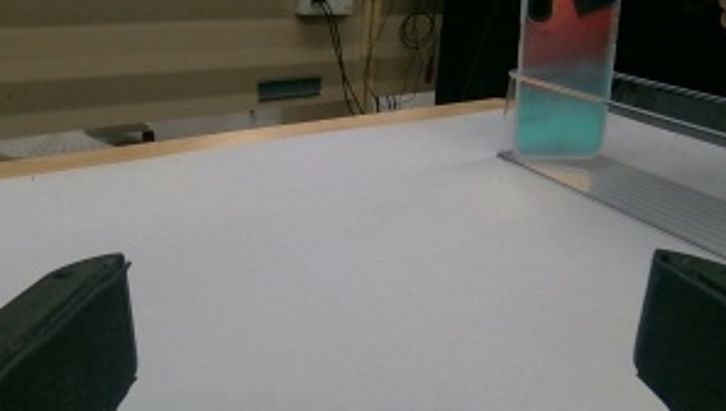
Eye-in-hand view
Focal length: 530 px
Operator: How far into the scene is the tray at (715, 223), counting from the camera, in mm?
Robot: Approximately 385 mm.
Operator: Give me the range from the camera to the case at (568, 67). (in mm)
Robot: Approximately 450 mm.
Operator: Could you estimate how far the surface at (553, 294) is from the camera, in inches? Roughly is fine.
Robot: Approximately 11 in.
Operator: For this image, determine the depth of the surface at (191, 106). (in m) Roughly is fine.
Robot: Approximately 1.46 m.
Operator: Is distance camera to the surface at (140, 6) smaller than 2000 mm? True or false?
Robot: True.
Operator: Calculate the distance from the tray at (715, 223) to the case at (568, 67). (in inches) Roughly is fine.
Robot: Approximately 6 in.
